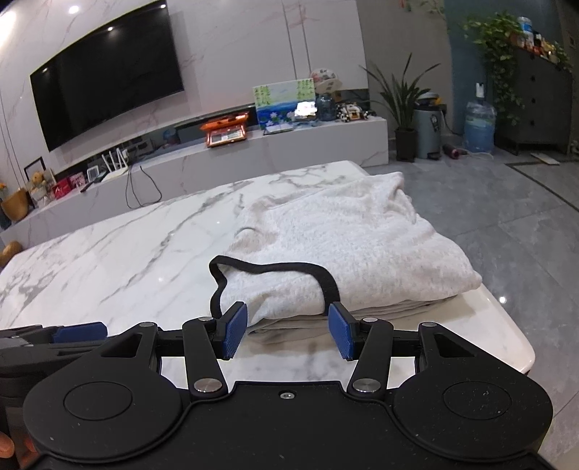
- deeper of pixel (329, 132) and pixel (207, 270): Pixel (329, 132).
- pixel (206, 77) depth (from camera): 1.4 m.
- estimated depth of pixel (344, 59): 1.4 m.
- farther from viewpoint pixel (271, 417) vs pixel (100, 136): Pixel (100, 136).
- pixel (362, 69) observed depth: 1.5 m.
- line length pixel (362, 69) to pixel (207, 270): 1.7 m.
